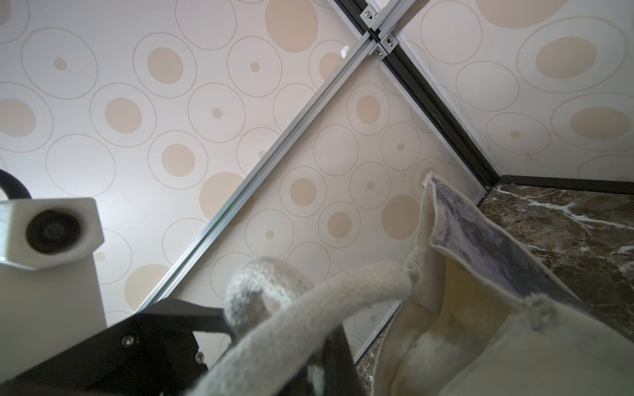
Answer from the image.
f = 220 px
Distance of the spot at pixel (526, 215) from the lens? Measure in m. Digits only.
0.414
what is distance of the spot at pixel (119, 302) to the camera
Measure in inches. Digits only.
17.0
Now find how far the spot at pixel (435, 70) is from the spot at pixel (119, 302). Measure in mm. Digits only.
765
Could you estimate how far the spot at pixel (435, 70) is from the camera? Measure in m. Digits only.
0.449
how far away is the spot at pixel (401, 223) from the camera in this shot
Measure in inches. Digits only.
21.5
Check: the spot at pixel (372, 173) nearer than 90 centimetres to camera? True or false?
True
